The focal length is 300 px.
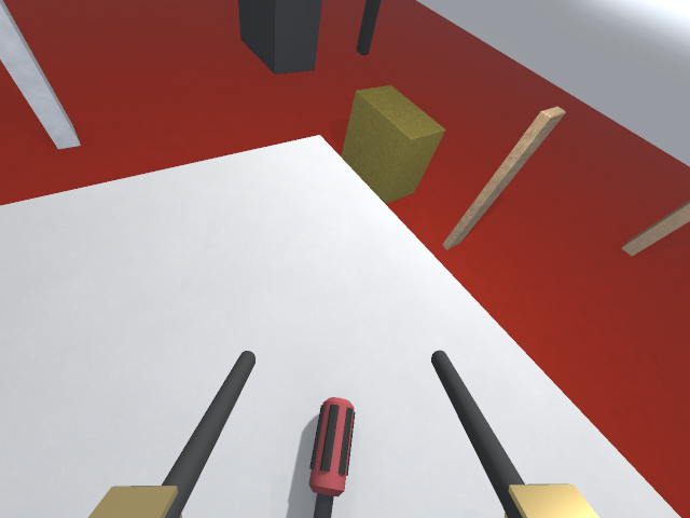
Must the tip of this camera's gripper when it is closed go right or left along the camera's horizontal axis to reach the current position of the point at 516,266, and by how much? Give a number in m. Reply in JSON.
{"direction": "right", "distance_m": 0.916}

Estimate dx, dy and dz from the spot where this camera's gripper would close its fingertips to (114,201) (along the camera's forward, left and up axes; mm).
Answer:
(111, 199, 100)

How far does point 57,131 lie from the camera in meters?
1.387

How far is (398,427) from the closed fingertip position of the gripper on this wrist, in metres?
0.090

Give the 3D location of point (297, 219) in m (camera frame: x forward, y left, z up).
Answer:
(0.292, 0.046, 0.038)

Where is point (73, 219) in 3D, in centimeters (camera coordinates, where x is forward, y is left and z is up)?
(24.5, 21.9, 3.2)

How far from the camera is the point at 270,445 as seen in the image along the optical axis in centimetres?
18.4

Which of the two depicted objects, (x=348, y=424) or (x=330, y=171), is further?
(x=330, y=171)

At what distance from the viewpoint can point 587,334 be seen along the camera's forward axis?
143.9cm

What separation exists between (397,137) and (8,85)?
6.891ft

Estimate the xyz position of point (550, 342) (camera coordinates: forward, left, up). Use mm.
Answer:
(1368, -929, -378)

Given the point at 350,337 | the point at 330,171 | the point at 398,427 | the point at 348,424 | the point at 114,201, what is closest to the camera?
the point at 348,424

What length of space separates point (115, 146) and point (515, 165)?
1.865 metres

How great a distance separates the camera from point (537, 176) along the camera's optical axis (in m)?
2.184

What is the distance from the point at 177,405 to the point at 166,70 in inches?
99.04

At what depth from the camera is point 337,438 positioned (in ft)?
0.573

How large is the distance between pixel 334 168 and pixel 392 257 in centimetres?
13.1

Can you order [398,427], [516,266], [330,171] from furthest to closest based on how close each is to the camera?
[516,266] > [330,171] > [398,427]

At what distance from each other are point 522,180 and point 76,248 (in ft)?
7.967

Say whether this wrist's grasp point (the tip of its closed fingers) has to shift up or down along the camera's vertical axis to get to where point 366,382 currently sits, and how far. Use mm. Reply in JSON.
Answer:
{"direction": "down", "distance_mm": 38}

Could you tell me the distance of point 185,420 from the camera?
0.599 feet

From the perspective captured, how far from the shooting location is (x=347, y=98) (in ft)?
7.495

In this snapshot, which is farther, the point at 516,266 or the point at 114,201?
the point at 516,266

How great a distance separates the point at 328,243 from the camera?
0.929ft

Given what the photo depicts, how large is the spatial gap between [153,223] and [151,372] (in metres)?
0.127

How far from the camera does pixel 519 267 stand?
1.609 m

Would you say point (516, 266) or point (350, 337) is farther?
point (516, 266)
